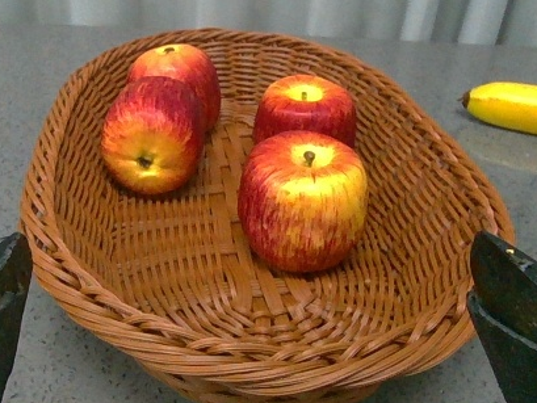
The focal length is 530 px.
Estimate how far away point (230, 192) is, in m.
0.349
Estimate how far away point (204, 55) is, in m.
0.387
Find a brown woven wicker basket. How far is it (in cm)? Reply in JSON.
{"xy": [162, 277], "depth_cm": 27.5}
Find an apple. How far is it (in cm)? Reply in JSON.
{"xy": [302, 201], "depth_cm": 25.2}
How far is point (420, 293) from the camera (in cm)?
25.3
